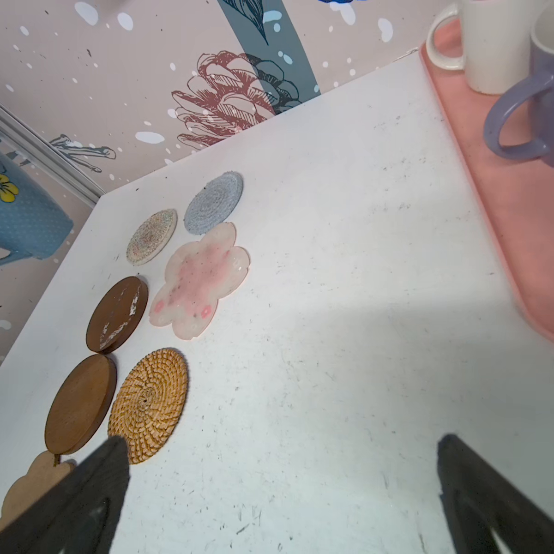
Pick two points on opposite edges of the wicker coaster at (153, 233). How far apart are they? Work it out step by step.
Actual size ≈ 10.5 cm
Edges: (132, 263), (172, 209)
Size in pixels = √((172 - 132)² + (263 - 209)²) = 67 px
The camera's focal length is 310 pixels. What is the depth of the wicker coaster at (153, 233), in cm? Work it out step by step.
Depth = focal length × actual size / size in pixels = 310 × 10.5 / 67 = 48.6 cm
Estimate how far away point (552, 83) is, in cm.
18.2
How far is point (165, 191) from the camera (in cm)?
58.4
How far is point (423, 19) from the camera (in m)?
0.404
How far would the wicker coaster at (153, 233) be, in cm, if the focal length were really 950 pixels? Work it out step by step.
Depth = focal length × actual size / size in pixels = 950 × 10.5 / 67 = 148.9 cm
